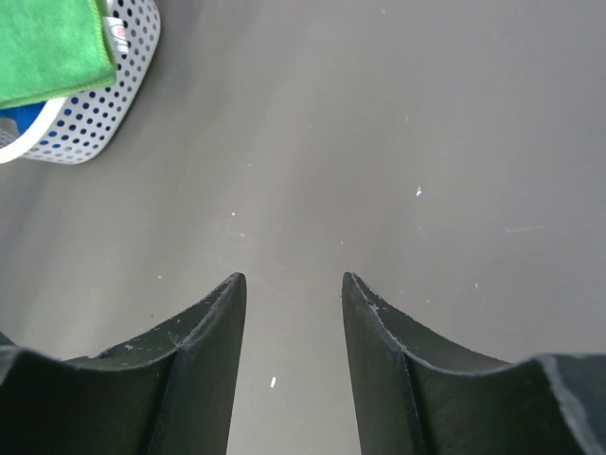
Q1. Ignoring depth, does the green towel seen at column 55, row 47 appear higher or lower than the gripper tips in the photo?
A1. Higher.

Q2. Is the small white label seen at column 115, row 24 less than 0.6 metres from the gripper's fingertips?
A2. Yes.

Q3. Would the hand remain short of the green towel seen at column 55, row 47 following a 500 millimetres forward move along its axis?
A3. No.

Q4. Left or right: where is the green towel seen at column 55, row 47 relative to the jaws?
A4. Left.

